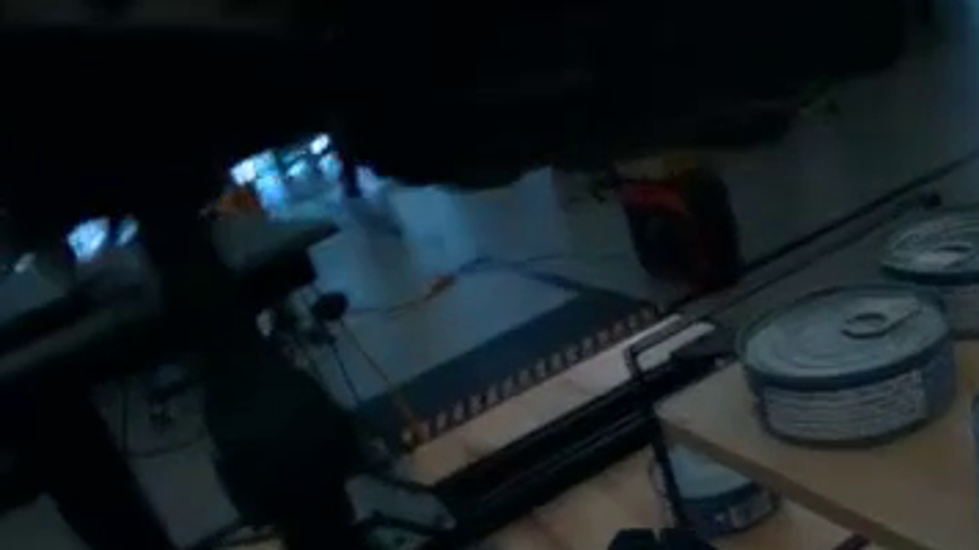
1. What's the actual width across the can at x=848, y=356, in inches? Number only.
3.0
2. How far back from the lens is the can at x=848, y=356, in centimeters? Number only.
35.2
